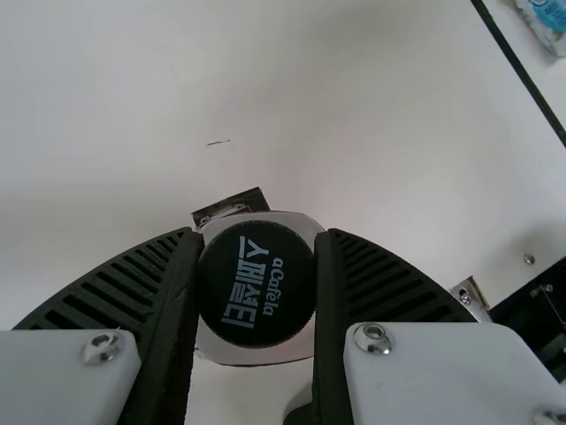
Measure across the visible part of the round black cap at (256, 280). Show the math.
True size ≈ 3.8 cm
Opposite edges: (256, 220), (256, 347)
Size in pixels = 347 - 220 = 127 px
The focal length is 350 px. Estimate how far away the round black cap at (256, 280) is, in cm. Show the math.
Distance = focal length · true size / size in pixels = 350 · 3.8 / 127 = 10.5 cm
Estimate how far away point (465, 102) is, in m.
0.418
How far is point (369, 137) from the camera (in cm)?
37.9
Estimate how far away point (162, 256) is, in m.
0.106
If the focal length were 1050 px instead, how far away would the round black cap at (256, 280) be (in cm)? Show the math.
Distance = focal length · true size / size in pixels = 1050 · 3.8 / 127 = 31.4 cm
